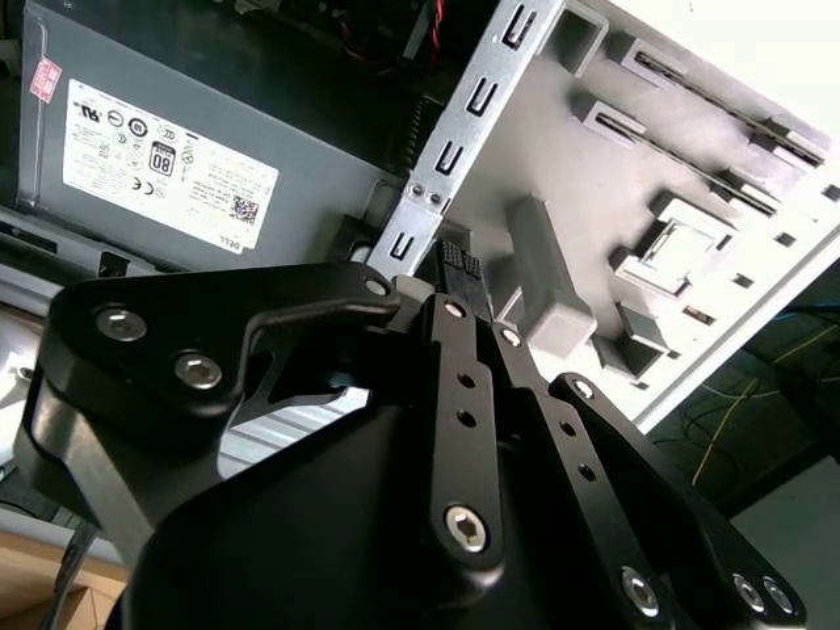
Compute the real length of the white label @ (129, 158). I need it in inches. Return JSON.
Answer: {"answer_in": 3.0}
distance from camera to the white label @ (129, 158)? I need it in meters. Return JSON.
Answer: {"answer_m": 0.196}
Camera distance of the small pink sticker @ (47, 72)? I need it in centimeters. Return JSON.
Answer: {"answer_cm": 18.0}
